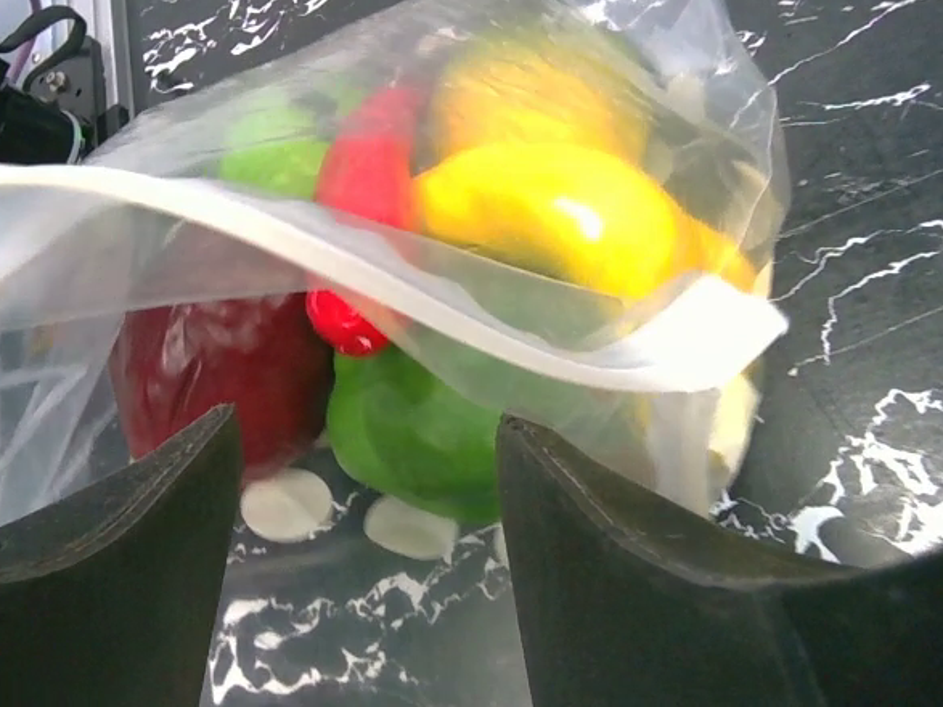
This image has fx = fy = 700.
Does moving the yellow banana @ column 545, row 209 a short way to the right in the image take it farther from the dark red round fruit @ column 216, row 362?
Yes
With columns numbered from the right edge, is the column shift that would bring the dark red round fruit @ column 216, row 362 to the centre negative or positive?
Negative
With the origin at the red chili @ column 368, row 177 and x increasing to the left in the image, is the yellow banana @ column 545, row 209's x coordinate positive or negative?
Negative
